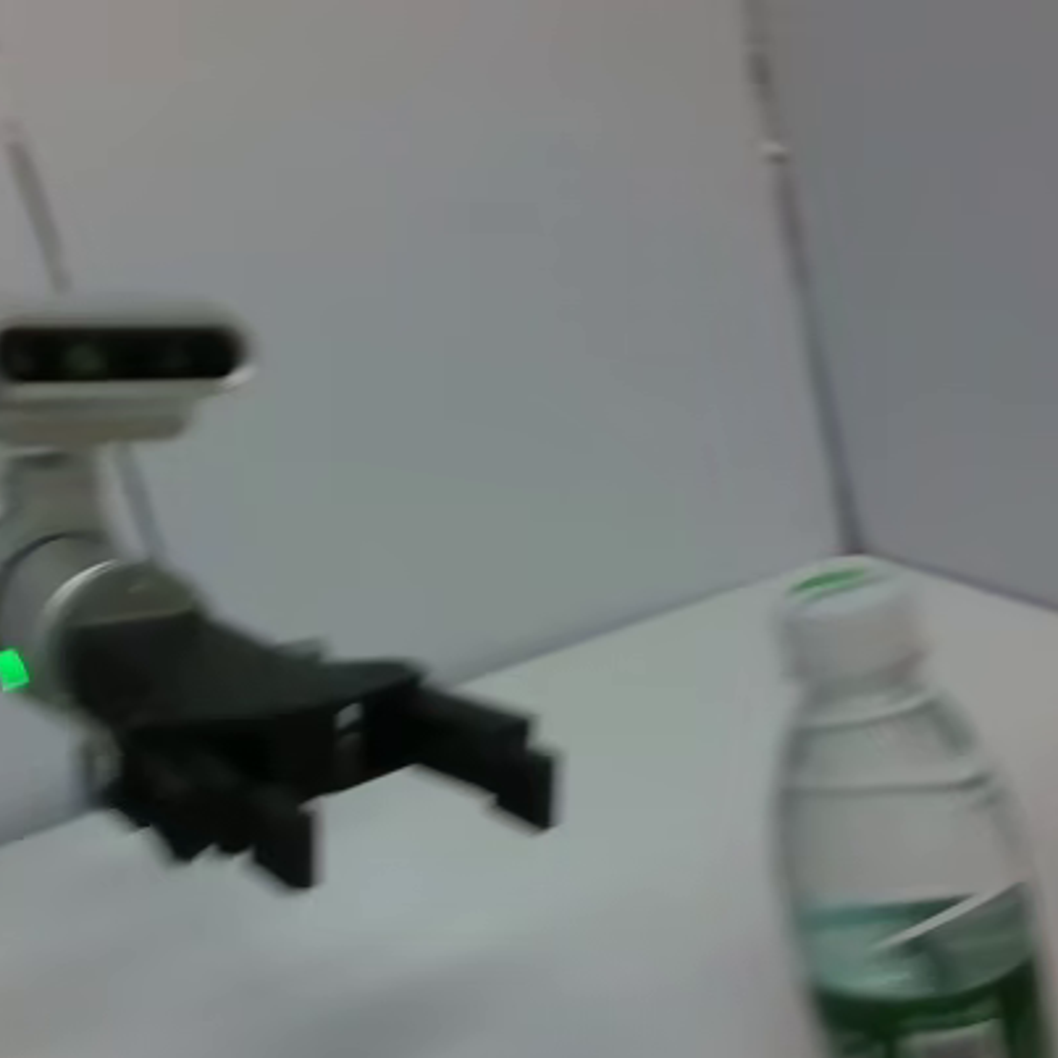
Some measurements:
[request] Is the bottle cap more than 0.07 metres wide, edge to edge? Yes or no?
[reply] No.
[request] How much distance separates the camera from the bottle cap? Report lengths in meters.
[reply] 0.371 metres.
